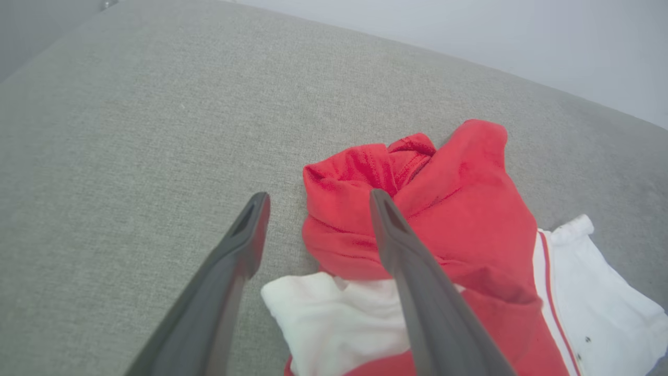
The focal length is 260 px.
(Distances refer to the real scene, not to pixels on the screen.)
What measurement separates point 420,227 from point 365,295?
0.208ft

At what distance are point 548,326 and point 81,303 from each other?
31.8cm

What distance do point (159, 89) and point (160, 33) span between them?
111mm

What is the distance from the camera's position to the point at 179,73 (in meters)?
0.257

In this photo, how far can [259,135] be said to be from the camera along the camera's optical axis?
22.8 cm

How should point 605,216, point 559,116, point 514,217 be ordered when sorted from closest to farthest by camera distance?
1. point 514,217
2. point 605,216
3. point 559,116

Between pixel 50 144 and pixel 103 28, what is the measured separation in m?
0.191

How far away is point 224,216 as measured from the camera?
0.608ft

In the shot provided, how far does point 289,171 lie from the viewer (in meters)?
0.213

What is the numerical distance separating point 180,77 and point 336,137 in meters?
0.170

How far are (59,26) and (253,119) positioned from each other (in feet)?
1.715

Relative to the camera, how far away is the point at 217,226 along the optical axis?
18.1 centimetres

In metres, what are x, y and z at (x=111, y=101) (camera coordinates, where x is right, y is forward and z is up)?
(-0.200, 0.226, 0.072)

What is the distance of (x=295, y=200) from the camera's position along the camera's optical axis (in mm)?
201

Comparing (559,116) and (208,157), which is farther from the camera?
(559,116)

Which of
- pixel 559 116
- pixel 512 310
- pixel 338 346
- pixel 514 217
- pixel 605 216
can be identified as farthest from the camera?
pixel 559 116

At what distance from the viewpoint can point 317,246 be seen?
16.9 cm

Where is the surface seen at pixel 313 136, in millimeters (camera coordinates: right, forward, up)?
(-16, 237, 41)

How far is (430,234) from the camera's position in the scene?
17.5cm

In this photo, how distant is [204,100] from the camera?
24.1 cm

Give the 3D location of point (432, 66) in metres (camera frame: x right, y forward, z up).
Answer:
(0.143, 0.359, 0.162)

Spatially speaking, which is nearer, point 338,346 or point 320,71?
point 338,346
